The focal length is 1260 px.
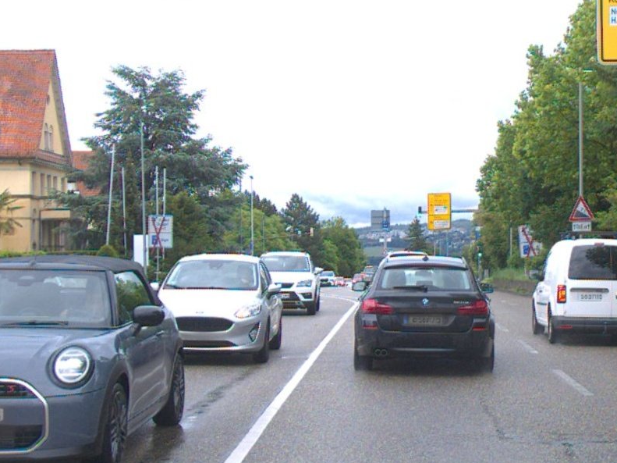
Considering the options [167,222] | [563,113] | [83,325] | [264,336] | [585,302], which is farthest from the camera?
[167,222]

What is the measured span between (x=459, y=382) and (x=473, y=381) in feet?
2.55

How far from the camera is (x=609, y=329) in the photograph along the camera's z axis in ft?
70.5

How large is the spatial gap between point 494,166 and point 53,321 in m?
70.6

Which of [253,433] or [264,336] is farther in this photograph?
[264,336]

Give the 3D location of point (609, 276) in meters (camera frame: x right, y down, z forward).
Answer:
(5.06, 0.73, 20.83)

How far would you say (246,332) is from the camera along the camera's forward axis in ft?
57.2

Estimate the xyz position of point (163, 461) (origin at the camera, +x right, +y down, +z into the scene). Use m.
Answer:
(-1.02, 1.55, 9.09)

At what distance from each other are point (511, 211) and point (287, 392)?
5630 centimetres

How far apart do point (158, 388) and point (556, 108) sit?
40024 mm

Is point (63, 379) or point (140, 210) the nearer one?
point (63, 379)

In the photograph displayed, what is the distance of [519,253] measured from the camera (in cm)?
7058

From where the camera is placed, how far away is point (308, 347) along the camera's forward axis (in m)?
19.9

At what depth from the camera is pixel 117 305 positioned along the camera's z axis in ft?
34.3

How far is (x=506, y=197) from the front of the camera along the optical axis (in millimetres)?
67699

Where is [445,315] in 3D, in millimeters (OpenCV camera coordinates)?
(1646, 967, 15048)

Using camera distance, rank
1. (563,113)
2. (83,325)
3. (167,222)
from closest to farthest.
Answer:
(83,325) < (563,113) < (167,222)

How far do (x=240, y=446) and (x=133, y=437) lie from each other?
0.87 m

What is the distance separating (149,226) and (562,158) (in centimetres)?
2560

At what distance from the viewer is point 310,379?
14.7 meters

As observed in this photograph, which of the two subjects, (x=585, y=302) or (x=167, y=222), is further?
(x=167, y=222)

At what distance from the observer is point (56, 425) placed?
329 inches

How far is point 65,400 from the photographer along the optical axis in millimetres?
8374
